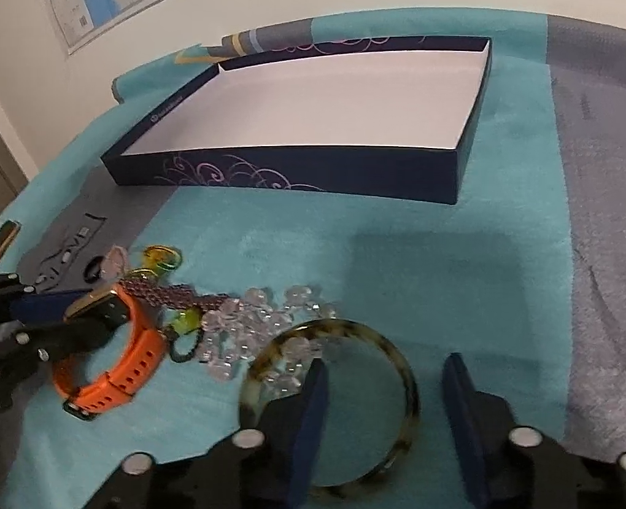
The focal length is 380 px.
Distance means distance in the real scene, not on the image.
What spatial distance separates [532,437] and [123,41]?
74.7cm

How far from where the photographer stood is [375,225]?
0.178 meters

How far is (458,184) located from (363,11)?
0.303 m

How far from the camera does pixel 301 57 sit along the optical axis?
0.344 meters

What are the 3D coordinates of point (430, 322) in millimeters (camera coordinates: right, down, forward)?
(44, 25, 134)

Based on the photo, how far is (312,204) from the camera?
203 mm

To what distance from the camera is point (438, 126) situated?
0.730 ft

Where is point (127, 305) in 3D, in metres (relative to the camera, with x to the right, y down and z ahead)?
(-0.098, 0.025, 0.179)

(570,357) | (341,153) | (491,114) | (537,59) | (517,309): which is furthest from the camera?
(537,59)

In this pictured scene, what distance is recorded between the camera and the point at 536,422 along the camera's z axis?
95 millimetres

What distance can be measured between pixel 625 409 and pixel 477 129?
0.606ft

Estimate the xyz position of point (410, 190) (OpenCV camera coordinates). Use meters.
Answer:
(0.047, -0.032, 0.179)

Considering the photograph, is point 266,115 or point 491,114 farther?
point 266,115

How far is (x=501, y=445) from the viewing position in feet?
0.220

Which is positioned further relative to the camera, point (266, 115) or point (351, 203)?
point (266, 115)

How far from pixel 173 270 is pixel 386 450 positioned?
14.9 centimetres

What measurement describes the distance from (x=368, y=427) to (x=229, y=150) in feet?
0.558

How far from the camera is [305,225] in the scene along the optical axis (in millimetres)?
193

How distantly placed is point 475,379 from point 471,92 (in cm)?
22.2

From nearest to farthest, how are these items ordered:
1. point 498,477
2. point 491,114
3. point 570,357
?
point 498,477 → point 570,357 → point 491,114

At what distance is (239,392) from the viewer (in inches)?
5.47

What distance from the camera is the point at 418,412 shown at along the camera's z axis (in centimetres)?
10.9

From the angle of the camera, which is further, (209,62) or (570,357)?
(209,62)
